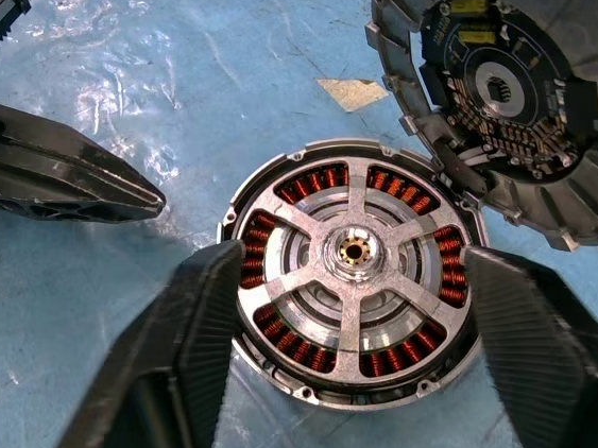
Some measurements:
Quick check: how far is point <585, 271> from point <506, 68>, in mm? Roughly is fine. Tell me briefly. Best guess: 110 millimeters.
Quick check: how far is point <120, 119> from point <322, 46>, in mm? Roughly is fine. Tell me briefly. Best guess: 117 millimeters.
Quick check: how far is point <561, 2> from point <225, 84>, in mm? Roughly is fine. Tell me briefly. Best guess: 177 millimeters.
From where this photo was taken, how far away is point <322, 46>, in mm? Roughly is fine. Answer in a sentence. The depth is 234 millimeters.
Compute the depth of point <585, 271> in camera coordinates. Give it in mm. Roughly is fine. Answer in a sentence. I'd say 168 millimeters.
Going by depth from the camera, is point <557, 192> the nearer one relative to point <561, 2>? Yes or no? no
